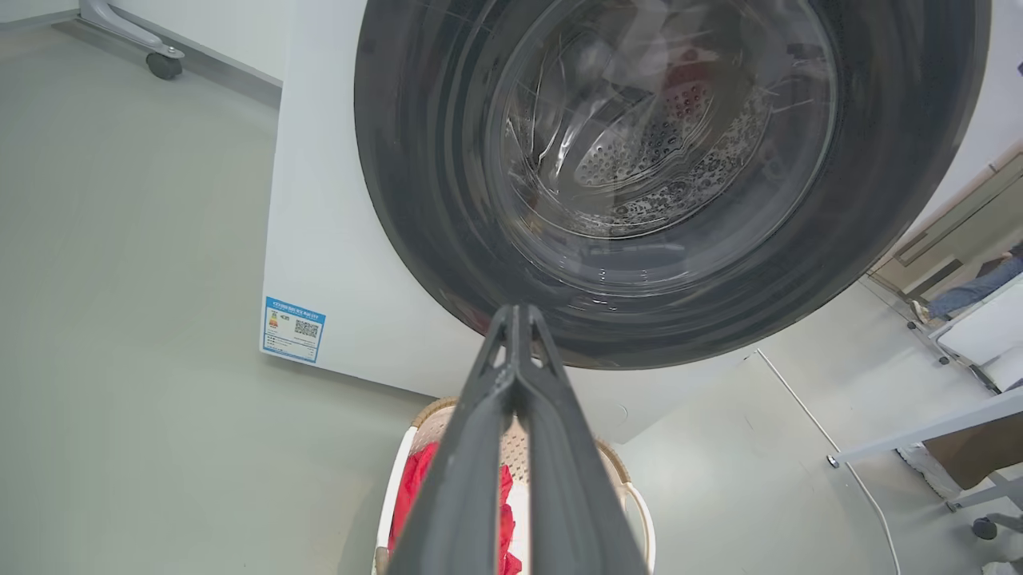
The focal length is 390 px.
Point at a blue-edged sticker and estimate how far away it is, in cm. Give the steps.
Position in the image: (292, 324)
Endpoints: (263, 322), (320, 338)
Size in the image = √((320 − 263)² + (338 − 322)²) = 59 px
True size ≈ 7.7 cm
Distance from the camera = focal length × true size / size in the image = 390 × 7.7 / 59 = 50.9 cm
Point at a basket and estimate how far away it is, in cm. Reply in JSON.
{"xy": [427, 428], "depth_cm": 46.2}
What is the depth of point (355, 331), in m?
0.52
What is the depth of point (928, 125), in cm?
27.9
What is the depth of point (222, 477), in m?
0.43
